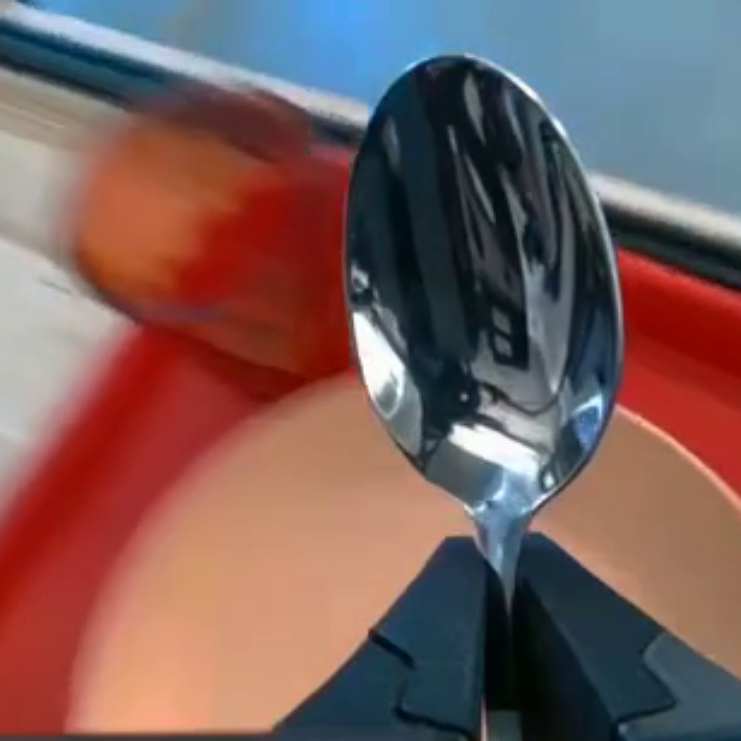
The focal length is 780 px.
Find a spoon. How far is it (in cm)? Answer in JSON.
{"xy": [484, 265], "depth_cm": 10.4}
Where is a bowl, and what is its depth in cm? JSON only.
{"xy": [239, 578], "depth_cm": 29.5}
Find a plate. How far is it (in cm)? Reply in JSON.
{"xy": [287, 600], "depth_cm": 30.3}
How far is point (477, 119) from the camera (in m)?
0.102
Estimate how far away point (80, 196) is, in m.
0.260
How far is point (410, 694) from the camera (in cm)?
6.3
